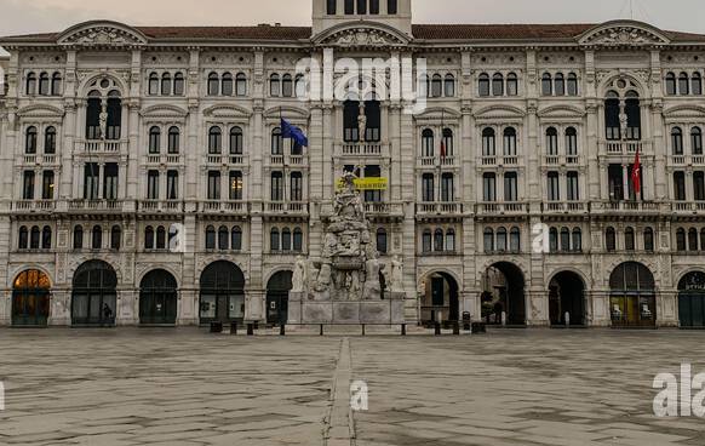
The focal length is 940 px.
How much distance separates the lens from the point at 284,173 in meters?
56.2

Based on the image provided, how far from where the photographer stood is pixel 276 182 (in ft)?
185

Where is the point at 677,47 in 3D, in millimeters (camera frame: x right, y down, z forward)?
(19552, -10529, 55570)

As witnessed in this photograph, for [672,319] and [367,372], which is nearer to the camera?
[367,372]

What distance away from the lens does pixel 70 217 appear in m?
55.6

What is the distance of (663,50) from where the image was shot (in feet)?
183

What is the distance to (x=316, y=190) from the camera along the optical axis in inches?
2187

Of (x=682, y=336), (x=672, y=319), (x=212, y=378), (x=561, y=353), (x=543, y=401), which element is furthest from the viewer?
(x=672, y=319)

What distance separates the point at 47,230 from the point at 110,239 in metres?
3.85

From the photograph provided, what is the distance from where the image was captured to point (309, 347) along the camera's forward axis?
29047 mm

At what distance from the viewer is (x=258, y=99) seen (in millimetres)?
56268

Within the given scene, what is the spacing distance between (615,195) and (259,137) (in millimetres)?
21369

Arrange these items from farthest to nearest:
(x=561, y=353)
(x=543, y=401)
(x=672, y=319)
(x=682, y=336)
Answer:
1. (x=672, y=319)
2. (x=682, y=336)
3. (x=561, y=353)
4. (x=543, y=401)

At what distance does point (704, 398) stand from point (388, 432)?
5.91 m

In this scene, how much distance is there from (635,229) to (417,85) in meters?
15.3

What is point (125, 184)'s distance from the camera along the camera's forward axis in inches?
2198

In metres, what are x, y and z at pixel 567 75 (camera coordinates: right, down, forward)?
(13.01, -8.92, 56.15)

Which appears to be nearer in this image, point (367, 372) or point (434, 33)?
point (367, 372)

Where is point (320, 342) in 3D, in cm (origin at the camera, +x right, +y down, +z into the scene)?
(-109, 402, 3254)

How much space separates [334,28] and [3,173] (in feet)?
70.8

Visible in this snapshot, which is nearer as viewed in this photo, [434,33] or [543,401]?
[543,401]

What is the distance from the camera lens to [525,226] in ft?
181

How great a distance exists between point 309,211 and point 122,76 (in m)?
14.1
